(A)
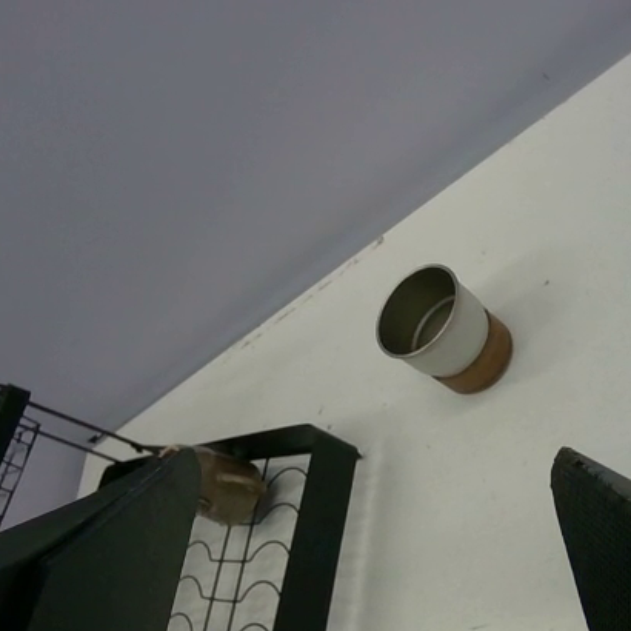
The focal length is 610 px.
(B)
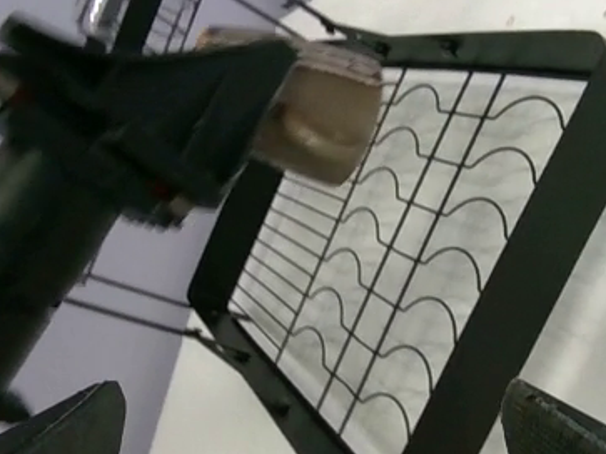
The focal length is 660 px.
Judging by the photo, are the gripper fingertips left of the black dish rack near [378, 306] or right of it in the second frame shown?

left

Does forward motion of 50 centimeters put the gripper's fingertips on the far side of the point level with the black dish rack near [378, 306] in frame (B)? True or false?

true

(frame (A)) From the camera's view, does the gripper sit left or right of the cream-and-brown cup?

left

